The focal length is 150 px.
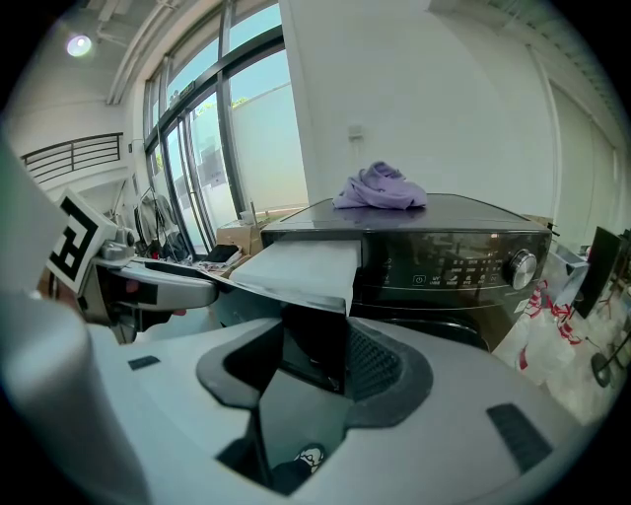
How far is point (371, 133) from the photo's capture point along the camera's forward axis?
0.759 m

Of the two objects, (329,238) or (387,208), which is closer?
(329,238)

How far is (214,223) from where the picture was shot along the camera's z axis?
72.99 inches

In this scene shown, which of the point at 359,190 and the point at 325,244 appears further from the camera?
the point at 359,190

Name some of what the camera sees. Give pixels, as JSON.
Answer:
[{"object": "drawer", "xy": [301, 267]}]

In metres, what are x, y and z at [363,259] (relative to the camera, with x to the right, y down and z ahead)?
(0.072, 0.019, 0.218)

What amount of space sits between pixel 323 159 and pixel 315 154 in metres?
0.065

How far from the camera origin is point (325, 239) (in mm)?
239

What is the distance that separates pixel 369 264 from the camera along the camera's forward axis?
8.54 inches

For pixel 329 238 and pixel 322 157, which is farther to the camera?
pixel 322 157

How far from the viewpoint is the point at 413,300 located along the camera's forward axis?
207mm

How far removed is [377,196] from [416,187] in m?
0.102

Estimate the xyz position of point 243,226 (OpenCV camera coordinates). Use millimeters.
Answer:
(-617, -178, 1179)

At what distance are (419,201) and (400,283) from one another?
185 mm

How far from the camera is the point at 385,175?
337 millimetres

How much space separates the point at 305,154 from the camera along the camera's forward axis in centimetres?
90.8

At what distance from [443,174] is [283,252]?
1.103 metres

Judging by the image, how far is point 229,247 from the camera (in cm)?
115.0
